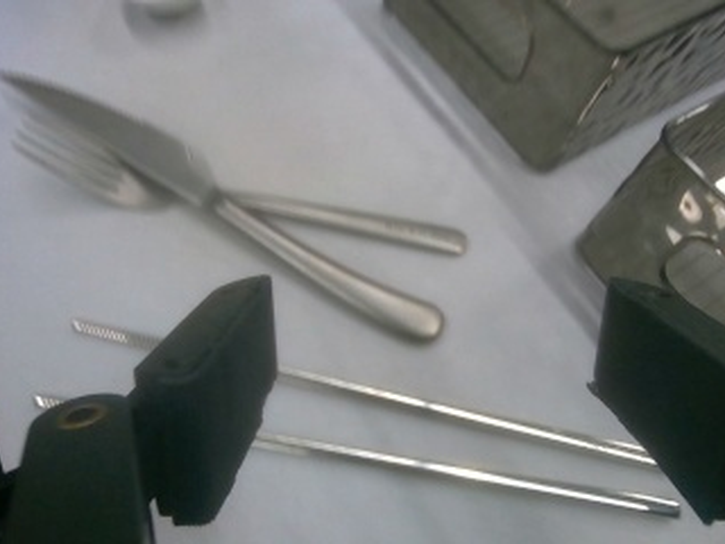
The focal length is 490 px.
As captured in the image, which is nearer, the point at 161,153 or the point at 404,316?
the point at 404,316

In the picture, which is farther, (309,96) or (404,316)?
(309,96)

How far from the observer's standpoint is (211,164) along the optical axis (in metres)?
0.238

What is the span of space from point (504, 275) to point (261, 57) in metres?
0.174

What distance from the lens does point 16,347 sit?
7.64 inches

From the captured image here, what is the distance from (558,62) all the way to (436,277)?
0.103m

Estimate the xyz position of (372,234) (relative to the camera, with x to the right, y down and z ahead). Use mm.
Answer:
(5, -17, 226)

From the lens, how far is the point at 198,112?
0.822 feet

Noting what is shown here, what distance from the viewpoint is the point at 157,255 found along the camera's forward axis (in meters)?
0.215

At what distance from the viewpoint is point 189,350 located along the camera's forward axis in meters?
0.071

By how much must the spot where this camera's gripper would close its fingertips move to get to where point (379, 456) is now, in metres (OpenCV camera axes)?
(-0.009, 0.063, 0.073)

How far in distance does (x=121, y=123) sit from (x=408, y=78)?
148 millimetres

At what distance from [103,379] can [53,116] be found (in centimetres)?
13.5

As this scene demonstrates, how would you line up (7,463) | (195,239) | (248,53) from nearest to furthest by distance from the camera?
(7,463) < (195,239) < (248,53)

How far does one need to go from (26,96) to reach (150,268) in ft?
0.372

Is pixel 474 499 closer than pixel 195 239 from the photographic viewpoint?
Yes

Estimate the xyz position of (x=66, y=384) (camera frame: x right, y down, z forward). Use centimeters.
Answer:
(-11.0, 4.2, 18.9)

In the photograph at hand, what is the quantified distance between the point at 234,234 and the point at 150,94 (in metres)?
0.094

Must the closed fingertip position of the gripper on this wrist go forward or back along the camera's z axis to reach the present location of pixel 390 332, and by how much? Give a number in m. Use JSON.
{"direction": "forward", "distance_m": 0.094}

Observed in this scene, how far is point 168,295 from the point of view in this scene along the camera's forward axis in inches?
8.16

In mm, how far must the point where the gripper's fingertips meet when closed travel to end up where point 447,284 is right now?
108

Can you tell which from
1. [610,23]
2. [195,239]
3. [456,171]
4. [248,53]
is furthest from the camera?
[610,23]

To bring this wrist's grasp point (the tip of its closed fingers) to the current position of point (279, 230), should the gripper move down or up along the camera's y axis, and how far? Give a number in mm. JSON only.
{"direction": "up", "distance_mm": 25}

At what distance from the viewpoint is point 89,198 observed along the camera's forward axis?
22.4 cm

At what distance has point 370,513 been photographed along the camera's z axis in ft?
0.577

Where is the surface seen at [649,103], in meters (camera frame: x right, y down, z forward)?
(0.149, -0.088, 0.247)

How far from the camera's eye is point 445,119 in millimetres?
260
